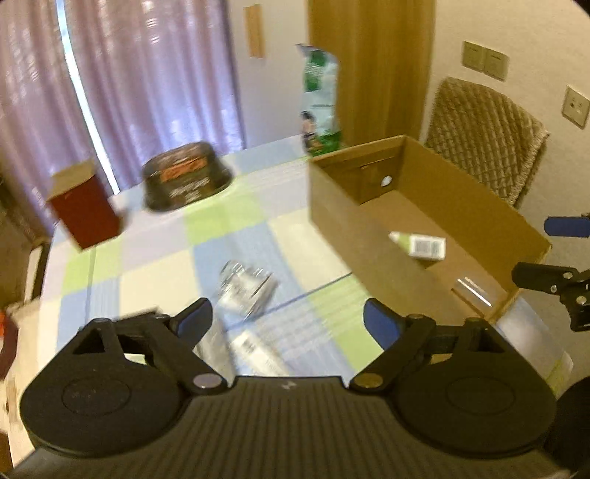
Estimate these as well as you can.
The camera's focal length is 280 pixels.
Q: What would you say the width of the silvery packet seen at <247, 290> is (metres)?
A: Probably around 0.079 m.
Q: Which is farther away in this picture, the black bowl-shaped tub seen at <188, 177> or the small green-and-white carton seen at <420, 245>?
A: The black bowl-shaped tub is the more distant one.
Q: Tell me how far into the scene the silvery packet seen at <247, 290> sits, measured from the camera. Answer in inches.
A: The depth is 14.7 in.
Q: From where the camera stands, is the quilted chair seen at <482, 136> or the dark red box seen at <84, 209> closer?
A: That would be the dark red box.
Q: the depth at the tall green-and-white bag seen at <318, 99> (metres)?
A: I'd estimate 0.531 m.
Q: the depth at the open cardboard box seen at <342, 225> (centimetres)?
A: The open cardboard box seen at <342, 225> sits about 37.4 cm away.
